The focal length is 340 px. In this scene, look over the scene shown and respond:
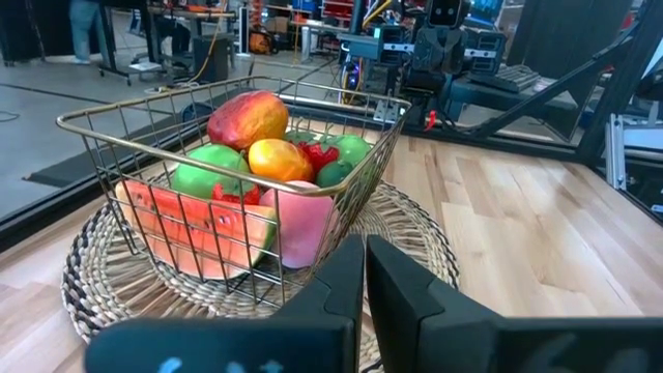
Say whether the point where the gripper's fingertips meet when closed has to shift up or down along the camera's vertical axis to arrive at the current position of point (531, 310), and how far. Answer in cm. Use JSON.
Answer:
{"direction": "down", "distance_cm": 8.4}

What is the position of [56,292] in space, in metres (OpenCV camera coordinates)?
(-0.204, 0.074, 0.243)

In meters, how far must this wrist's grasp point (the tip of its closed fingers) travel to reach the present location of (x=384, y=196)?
0.29

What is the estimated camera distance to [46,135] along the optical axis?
2059 mm

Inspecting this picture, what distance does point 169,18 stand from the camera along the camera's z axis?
10.914ft

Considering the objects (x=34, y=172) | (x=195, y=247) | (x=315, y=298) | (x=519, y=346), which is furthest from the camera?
(x=34, y=172)

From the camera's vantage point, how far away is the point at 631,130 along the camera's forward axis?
599mm

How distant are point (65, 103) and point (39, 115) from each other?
0.847 feet

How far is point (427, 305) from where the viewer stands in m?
0.06

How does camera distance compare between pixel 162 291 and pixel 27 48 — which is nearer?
pixel 162 291

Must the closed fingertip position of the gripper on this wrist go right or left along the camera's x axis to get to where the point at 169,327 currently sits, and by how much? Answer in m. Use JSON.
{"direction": "left", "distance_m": 0.028}

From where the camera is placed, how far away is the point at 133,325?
0.04 m

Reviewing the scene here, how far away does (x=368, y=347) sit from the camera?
0.22m

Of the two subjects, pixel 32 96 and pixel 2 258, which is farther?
pixel 32 96

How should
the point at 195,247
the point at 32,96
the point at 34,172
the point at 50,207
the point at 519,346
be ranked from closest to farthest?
the point at 519,346 < the point at 195,247 < the point at 50,207 < the point at 34,172 < the point at 32,96

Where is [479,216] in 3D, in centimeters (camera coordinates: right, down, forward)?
(17.3, 3.0, 40.1)

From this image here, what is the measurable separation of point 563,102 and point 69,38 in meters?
4.22

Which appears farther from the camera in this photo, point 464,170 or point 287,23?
point 287,23

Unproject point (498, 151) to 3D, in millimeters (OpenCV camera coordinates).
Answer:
(293, -70, 596)

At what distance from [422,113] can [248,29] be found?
3.73 meters

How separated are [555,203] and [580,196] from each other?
0.06 metres

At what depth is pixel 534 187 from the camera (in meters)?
0.49

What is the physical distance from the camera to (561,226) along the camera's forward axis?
1.321ft

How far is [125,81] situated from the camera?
3061 millimetres

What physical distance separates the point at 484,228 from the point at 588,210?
0.18 metres

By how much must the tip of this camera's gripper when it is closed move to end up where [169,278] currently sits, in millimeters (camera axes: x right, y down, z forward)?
(-140, 50, 154)

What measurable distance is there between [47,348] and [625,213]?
0.62 m
